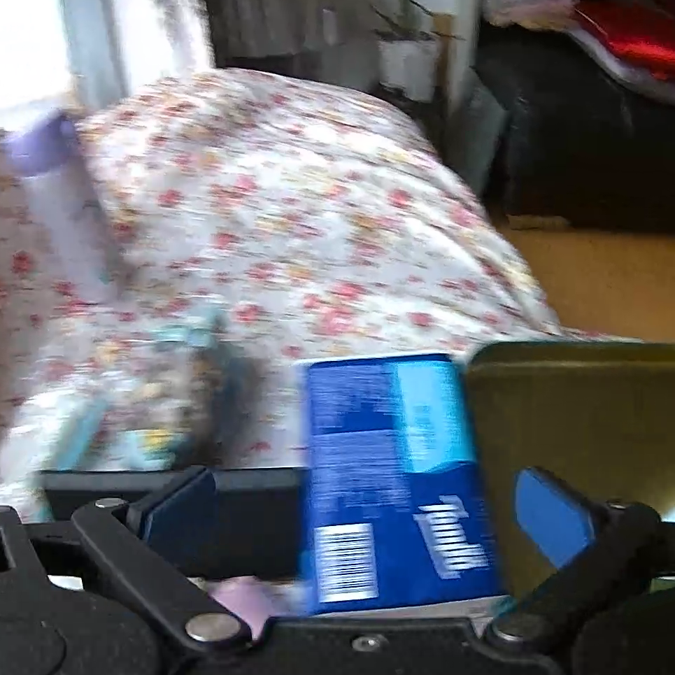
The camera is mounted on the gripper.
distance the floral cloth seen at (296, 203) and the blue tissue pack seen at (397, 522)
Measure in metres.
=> roughly 0.380 m
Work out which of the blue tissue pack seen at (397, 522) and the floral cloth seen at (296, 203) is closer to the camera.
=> The blue tissue pack, by the look of it.
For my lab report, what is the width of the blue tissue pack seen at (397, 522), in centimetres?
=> 9.0 cm wide.
